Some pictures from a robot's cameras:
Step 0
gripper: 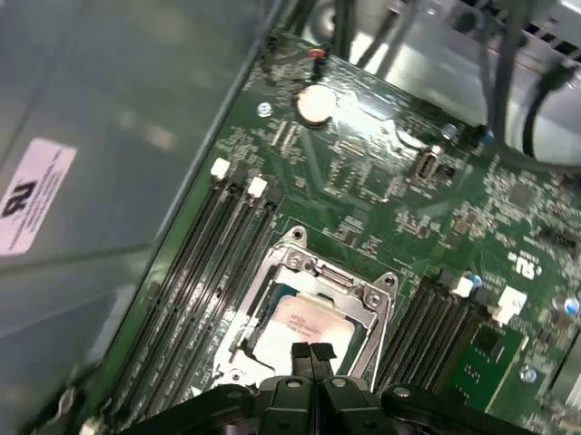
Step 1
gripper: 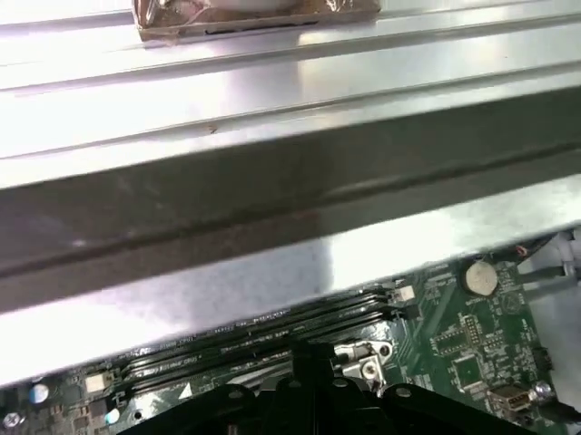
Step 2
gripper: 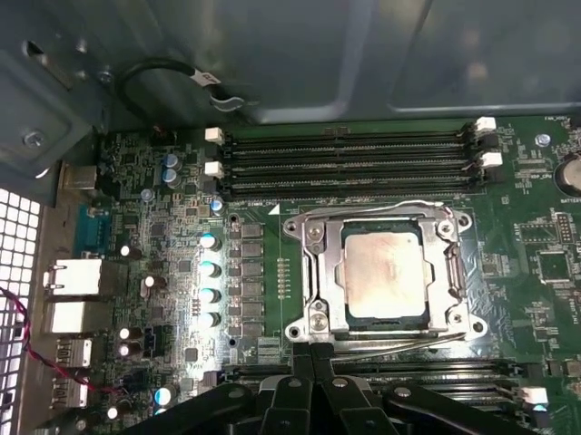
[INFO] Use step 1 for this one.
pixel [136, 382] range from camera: 167 mm
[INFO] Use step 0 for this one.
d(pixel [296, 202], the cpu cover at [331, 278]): 45 mm
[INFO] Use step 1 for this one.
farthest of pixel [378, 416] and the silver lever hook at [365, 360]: the silver lever hook at [365, 360]
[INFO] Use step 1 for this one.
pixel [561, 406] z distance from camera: 199 mm
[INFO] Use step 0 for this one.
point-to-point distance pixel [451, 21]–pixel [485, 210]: 112 mm
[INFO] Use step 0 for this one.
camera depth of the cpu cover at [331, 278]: 190 mm
